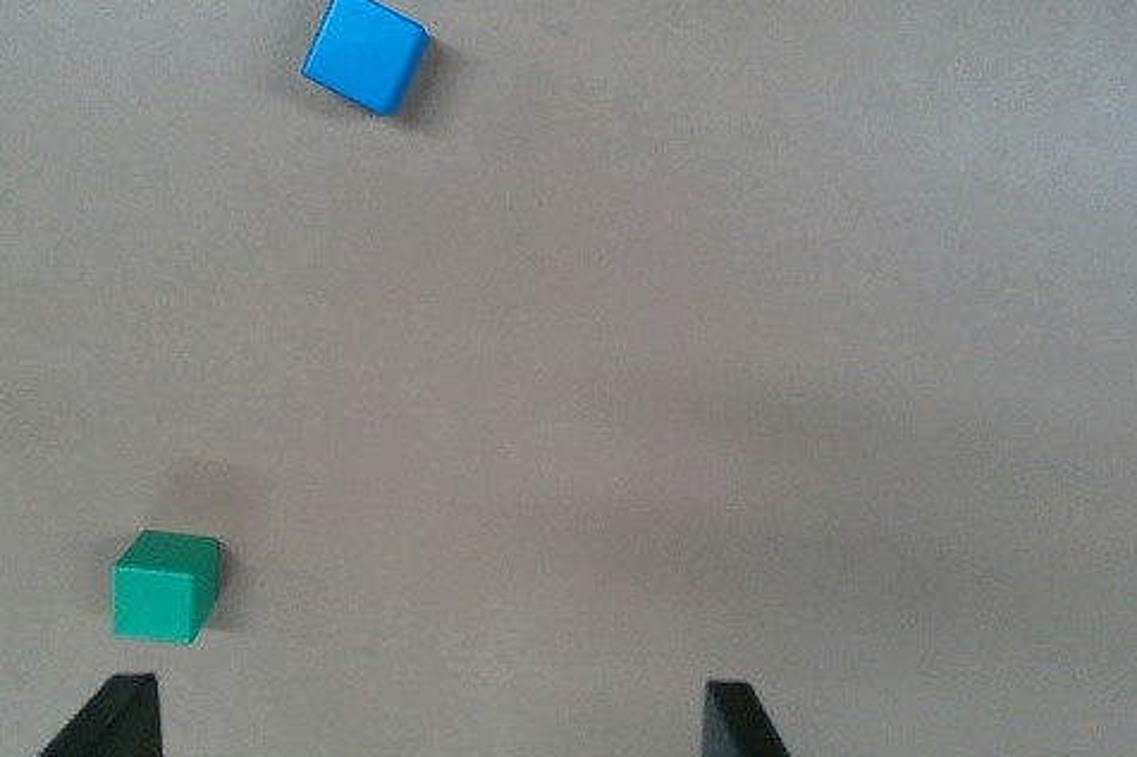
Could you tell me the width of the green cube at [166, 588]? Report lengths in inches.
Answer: ~2.5 in
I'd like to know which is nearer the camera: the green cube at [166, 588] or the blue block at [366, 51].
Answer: the blue block
